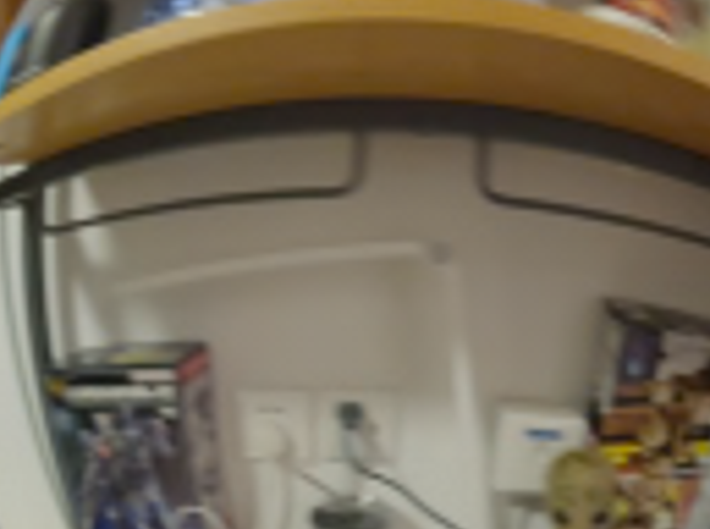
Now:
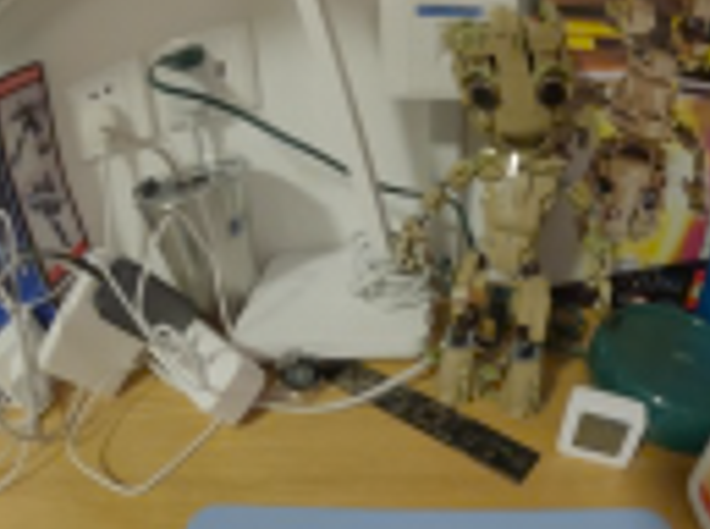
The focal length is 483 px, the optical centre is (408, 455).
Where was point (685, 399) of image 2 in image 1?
out of view
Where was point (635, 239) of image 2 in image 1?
out of view
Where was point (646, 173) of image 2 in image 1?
out of view
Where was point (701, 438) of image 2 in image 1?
out of view
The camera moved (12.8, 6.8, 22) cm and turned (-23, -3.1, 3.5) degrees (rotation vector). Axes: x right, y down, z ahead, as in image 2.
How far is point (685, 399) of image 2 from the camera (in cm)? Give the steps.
Same point in image 1: out of view, so can't triangulate
Depth by eye: about 24.9 cm
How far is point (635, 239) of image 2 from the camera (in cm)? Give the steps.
Same point in image 1: out of view, so can't triangulate
Depth by eye: about 30.9 cm
